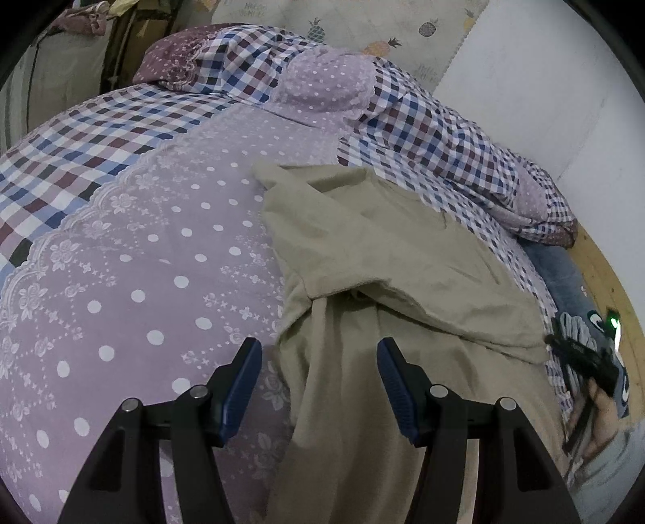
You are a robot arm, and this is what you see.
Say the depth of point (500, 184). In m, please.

0.604 m

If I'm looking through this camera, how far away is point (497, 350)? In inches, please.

9.0 in

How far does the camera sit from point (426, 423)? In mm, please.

62 mm

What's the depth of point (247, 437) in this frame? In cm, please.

9.2 cm

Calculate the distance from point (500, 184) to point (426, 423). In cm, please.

86.2 cm

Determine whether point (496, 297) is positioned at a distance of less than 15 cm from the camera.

no

